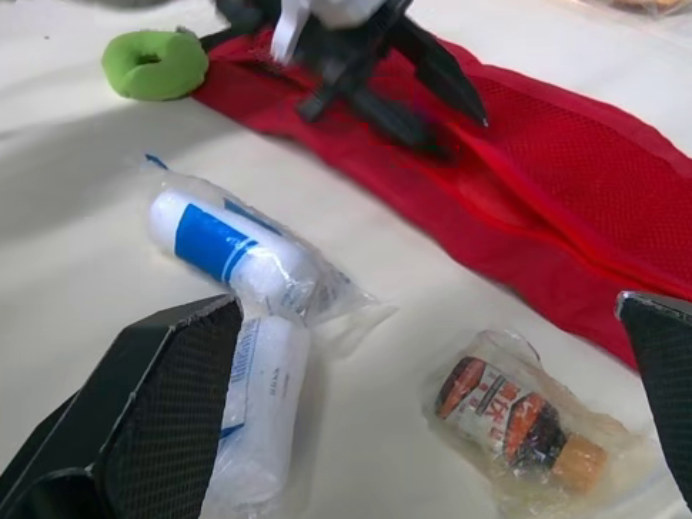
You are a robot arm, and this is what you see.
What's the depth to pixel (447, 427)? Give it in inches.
Its depth is about 8.4 inches.
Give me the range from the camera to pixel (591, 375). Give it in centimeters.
It's 23.3 centimeters away.
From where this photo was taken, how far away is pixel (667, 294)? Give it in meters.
Roughly 0.259 meters from the viewpoint.
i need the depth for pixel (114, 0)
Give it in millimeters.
It's 311 millimeters away.
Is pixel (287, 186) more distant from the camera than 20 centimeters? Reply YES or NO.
YES
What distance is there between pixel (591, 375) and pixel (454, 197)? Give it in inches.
Somewhere around 4.8 inches.
